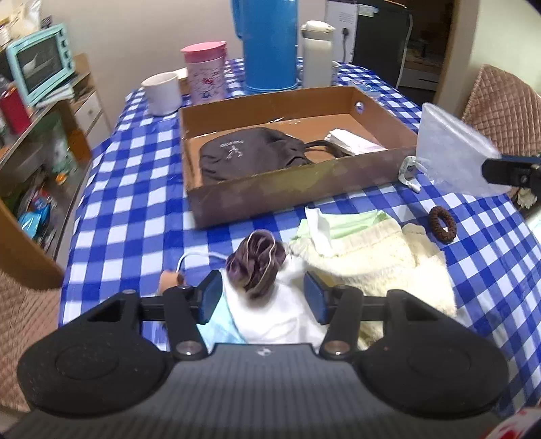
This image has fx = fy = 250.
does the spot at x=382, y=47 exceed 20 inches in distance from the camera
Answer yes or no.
Yes
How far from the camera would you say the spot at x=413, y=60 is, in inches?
Approximately 94.1 inches.
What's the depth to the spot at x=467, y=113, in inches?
Its depth is about 29.6 inches.
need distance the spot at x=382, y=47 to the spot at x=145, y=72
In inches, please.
Roughly 44.2 inches.
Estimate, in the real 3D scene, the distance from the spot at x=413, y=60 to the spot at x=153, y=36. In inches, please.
Looks like 122.3 inches.
